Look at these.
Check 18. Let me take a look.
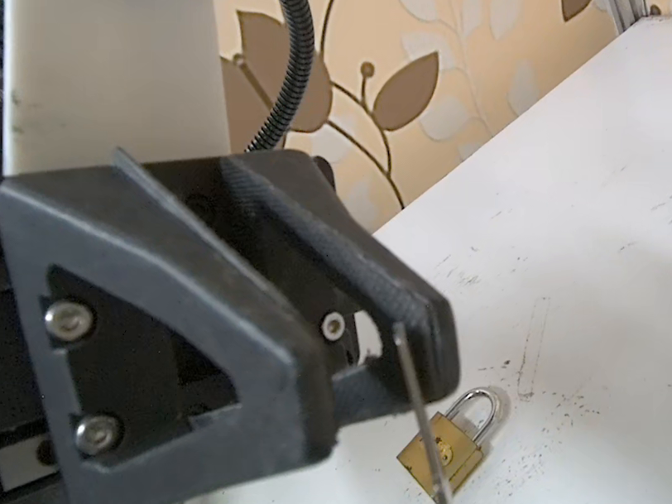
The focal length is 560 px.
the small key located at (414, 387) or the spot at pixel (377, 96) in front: The small key located at (414, 387).
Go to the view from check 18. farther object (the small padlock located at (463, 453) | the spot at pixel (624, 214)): The spot at pixel (624, 214).
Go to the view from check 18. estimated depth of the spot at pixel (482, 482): 31.8 cm.
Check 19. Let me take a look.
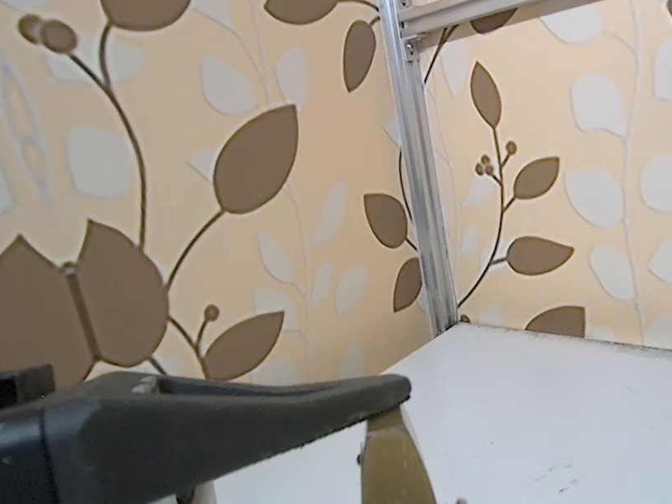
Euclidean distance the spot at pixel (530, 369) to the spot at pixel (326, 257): 30.1 cm.
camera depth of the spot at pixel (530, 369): 62.8 cm.
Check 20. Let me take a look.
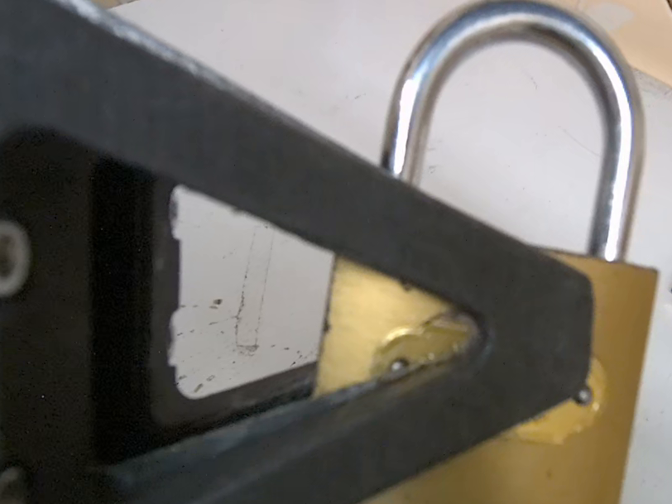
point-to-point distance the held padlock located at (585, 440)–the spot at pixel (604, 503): 1.0 cm.
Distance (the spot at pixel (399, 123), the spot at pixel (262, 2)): 52.6 cm.
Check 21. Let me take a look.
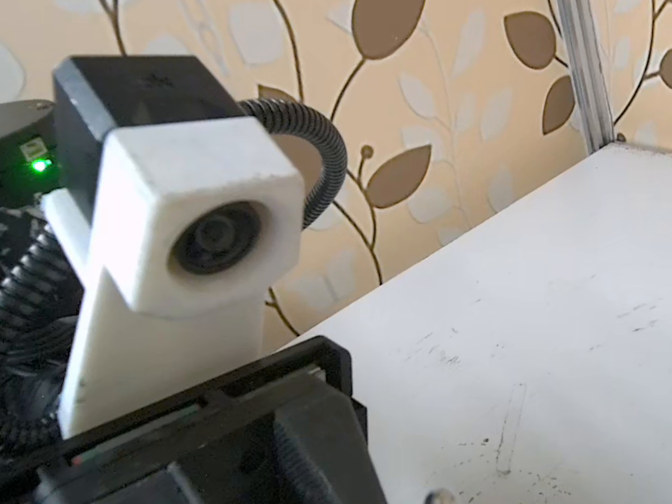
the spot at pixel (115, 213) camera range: 11.1 cm.
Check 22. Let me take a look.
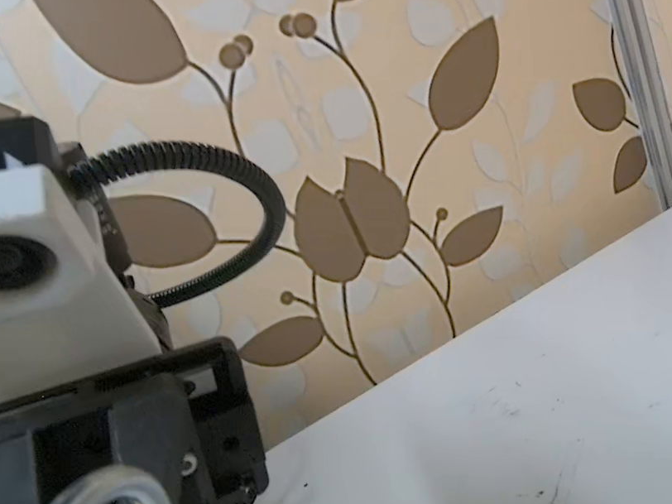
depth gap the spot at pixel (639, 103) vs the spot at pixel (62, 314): 56.6 cm.
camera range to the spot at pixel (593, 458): 41.7 cm.
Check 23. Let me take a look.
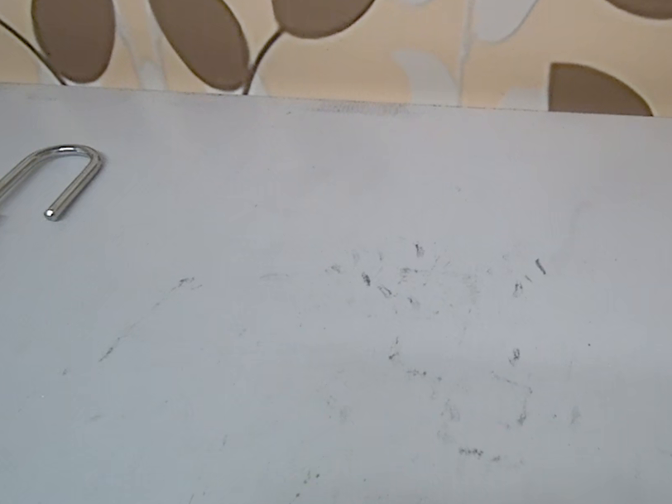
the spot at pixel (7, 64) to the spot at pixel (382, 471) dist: 52.2 cm.
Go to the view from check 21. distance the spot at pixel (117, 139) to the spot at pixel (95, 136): 0.5 cm.
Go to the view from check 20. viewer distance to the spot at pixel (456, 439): 6.5 cm.
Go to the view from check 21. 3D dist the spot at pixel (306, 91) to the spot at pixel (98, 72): 60.2 cm.
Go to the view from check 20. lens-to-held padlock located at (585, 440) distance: 7.2 cm.
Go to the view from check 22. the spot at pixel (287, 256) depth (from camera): 75.2 cm.
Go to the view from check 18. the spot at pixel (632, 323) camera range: 32.8 cm.
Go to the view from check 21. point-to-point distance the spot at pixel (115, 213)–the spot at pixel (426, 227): 70.3 cm.
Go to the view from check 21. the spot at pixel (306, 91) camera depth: 69.8 cm.
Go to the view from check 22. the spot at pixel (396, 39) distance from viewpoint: 71.7 cm.
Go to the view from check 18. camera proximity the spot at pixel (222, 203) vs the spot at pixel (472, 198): The spot at pixel (222, 203).
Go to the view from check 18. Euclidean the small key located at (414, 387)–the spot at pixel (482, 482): 26.6 cm.
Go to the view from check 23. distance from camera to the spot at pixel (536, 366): 24.5 cm.
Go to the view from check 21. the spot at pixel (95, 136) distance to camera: 10.8 cm.
